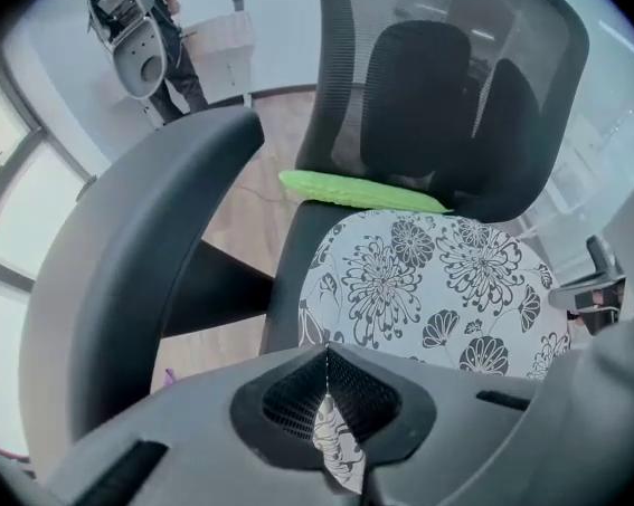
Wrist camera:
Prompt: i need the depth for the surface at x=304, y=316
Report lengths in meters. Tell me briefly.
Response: In camera coordinates, the surface at x=304, y=316 has a depth of 0.170 meters.

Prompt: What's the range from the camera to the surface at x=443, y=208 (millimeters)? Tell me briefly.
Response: The surface at x=443, y=208 lies at roughly 280 millimeters from the camera.

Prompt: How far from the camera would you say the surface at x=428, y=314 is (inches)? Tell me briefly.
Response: Measured from the camera, the surface at x=428, y=314 is 7.3 inches away.

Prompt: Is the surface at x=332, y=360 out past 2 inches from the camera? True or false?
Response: True.

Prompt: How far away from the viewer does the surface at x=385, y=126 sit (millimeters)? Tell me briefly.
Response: The surface at x=385, y=126 appears at a camera distance of 187 millimeters.

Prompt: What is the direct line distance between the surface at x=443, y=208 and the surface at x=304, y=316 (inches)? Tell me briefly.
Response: The distance from the surface at x=443, y=208 to the surface at x=304, y=316 is 12.6 inches.

